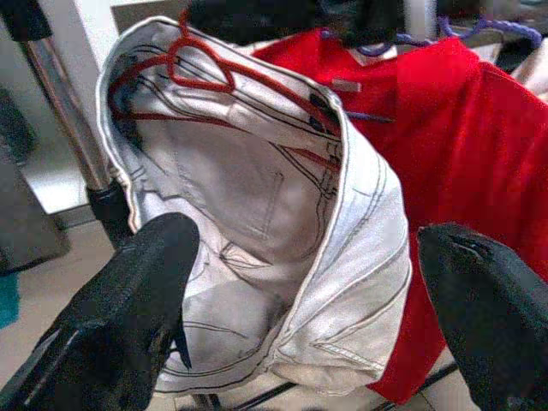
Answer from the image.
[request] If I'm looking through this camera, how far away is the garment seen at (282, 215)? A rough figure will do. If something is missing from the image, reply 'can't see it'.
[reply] It's 37cm away.
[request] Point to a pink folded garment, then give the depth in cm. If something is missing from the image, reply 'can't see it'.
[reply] can't see it
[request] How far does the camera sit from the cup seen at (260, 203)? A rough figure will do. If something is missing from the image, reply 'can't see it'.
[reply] can't see it
